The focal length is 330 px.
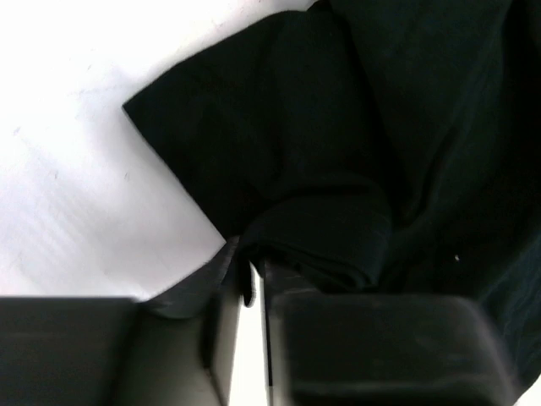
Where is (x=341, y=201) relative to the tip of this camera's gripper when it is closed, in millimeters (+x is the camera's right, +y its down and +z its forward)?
(40, -19, 1)

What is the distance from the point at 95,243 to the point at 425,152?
0.150 metres

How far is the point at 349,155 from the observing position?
0.155 metres

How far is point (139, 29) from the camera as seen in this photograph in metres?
0.124

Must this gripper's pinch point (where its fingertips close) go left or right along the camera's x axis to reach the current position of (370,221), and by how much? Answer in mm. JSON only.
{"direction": "right", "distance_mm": 52}

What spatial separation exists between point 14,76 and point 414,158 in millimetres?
164

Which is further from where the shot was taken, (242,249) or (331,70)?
(331,70)

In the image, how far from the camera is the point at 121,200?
135 millimetres

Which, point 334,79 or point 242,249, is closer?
point 242,249

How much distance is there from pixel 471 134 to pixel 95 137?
171mm

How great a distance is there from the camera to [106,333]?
1.26 inches

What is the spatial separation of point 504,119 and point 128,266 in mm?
197

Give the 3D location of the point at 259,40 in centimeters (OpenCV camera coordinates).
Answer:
(-0.2, -6.9, 13.6)

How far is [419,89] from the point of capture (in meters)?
0.148

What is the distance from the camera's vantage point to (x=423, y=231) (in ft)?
0.553

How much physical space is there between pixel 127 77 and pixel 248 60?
48mm

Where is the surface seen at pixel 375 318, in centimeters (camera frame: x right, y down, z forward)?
(1.1, 1.1, 3.3)

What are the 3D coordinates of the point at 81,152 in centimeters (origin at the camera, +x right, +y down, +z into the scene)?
(-7.0, -2.1, 12.7)

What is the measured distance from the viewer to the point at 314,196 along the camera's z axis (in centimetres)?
15.1

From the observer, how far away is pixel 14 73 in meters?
0.115

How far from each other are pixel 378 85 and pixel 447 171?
0.055 meters

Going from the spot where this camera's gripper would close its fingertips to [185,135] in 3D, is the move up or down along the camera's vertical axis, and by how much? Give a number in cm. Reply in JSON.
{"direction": "up", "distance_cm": 4.5}

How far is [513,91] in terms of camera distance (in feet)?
0.543

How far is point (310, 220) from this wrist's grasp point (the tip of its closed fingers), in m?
0.029
